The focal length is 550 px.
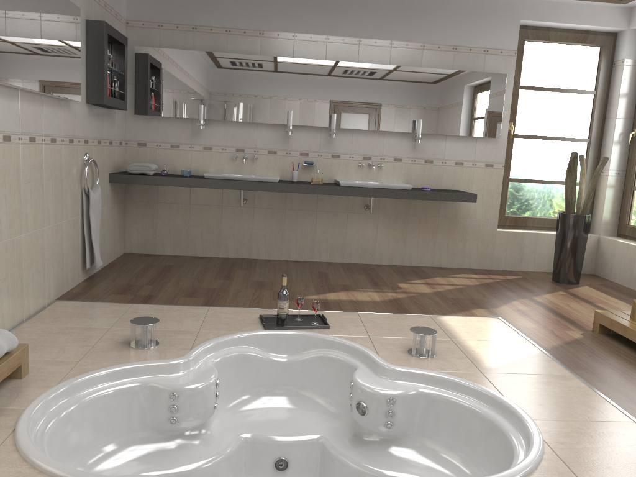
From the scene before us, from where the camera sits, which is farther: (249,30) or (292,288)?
(249,30)

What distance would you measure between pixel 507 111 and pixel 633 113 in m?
1.27

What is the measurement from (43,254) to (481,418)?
106 inches

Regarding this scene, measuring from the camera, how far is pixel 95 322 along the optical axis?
3237 mm

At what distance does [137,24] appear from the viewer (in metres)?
4.96

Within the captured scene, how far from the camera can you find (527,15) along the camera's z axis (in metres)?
5.20

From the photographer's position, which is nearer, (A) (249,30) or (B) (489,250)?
(A) (249,30)

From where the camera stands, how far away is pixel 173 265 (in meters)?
4.87

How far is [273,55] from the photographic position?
5086 millimetres

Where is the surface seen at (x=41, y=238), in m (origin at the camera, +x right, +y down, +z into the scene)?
(-1.69, 0.00, 3.37)

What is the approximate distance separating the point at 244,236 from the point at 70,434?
10.3ft

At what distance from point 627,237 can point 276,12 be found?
4025 millimetres

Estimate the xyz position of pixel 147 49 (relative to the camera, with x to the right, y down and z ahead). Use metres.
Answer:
(-1.52, -1.68, 4.92)

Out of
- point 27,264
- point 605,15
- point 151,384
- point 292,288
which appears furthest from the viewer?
point 605,15

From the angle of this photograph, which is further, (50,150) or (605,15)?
(605,15)

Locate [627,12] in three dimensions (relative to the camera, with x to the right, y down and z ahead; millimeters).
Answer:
(2956, -2155, 5259)

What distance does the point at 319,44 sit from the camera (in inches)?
201

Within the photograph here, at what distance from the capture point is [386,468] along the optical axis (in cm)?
261

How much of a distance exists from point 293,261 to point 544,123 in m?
2.89

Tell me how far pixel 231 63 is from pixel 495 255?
3.17 meters

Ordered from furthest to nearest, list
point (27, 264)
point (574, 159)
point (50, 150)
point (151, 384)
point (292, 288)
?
point (574, 159) → point (292, 288) → point (50, 150) → point (27, 264) → point (151, 384)

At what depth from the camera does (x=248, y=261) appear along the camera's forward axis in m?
5.25

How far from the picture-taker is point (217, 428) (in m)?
2.85
